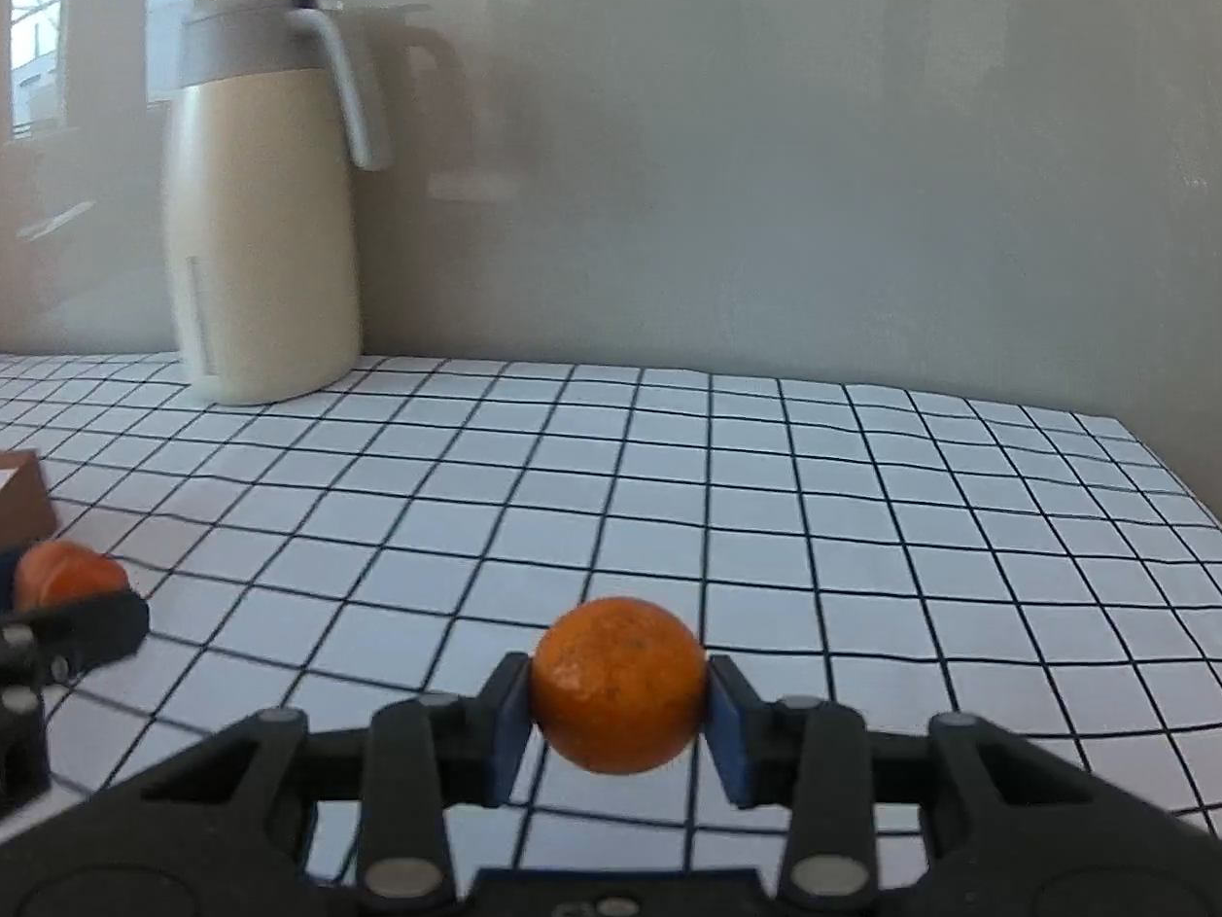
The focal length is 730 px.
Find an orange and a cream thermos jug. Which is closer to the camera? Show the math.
Orange: pixel (617, 678), depth ~ 12.8 cm
Cream thermos jug: pixel (272, 107), depth ~ 35.4 cm
Depths: 12.8 < 35.4
Closer: orange
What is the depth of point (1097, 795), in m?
0.064
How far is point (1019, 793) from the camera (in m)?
0.074
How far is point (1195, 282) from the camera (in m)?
0.418
